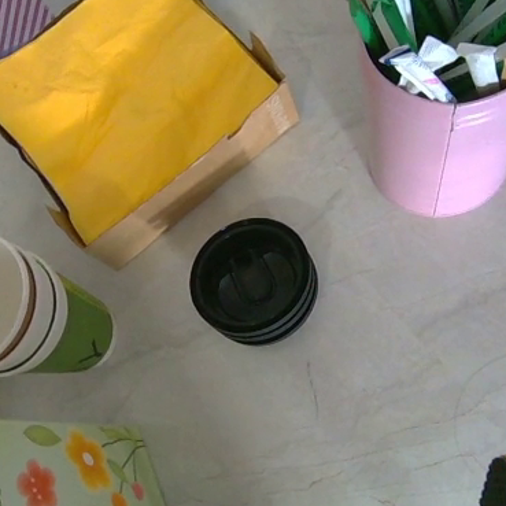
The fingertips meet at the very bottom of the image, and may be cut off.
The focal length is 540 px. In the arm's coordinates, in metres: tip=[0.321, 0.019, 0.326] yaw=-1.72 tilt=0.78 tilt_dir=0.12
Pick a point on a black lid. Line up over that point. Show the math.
Black lid: at (253, 273)
Going straight down, the gripper lands at: (344, 455)
Error right in the picture ~ -0.056 m
Error up in the picture ~ 0.130 m
Picture right, in the arm's axes = (cos(yaw), sin(yaw)) = (cos(-1.72), sin(-1.72)) = (-0.149, -0.989)
Picture up, in the arm's axes = (-sin(yaw), cos(yaw)) = (0.989, -0.149)
Move = error right * picture right + error up * picture up = -0.056 * (-0.149, -0.989) + 0.130 * (0.989, -0.149) = (0.137, 0.036) m
Target = tip + move = (0.321, 0.019) + (0.137, 0.036) = (0.458, 0.055) m
Distance to move = sqrt(0.137**2 + 0.036**2) = 0.142 m
Lined up to begin with (within 0.02 m)? 0.142 >= 0.02, so no
